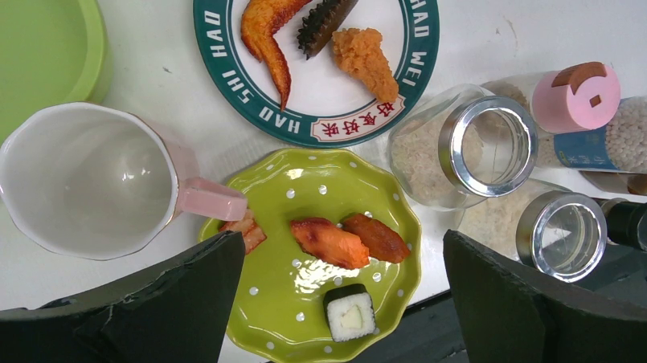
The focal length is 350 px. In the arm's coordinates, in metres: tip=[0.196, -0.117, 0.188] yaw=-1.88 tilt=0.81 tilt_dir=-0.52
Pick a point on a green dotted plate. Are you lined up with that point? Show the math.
Green dotted plate: pixel (306, 184)
Spot straight below the gripper: (303, 201)
Offset right in the picture ≈ 0.003 m
Offset up in the picture ≈ 0.015 m
Picture right, in the arm's axes = (cos(yaw), sin(yaw)) = (cos(-1.88), sin(-1.88)) = (-0.304, -0.953)
Picture up, in the arm's axes = (-sin(yaw), cos(yaw)) = (0.953, -0.304)
Move = offset right · picture right + offset up · picture up = 0.003 · (-0.304, -0.953) + 0.015 · (0.953, -0.304) = (0.013, -0.007) m
New position = tip + move = (0.196, -0.117) + (0.013, -0.007) = (0.209, -0.124) m
Length of the move = √(0.013² + (-0.007)²) = 0.015 m
Lined up (within 0.02 m)? 0.015 < 0.02, so yes
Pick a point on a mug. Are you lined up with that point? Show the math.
Mug: pixel (100, 180)
Spot straight below the gripper: (303, 201)
Offset right in the picture ≈ -0.150 m
Offset up in the picture ≈ 0.020 m
Picture right, in the arm's axes = (cos(yaw), sin(yaw)) = (cos(-1.88), sin(-1.88)) = (-0.304, -0.953)
Picture up, in the arm's axes = (-sin(yaw), cos(yaw)) = (0.953, -0.304)
Move = offset right · picture right + offset up · picture up = -0.150 · (-0.304, -0.953) + 0.020 · (0.953, -0.304) = (0.065, 0.137) m
New position = tip + move = (0.196, -0.117) + (0.065, 0.137) = (0.261, 0.020) m
Length of the move = √(0.065² + 0.137²) = 0.152 m
Lined up (within 0.02 m)? 0.152 ≥ 0.02, so no
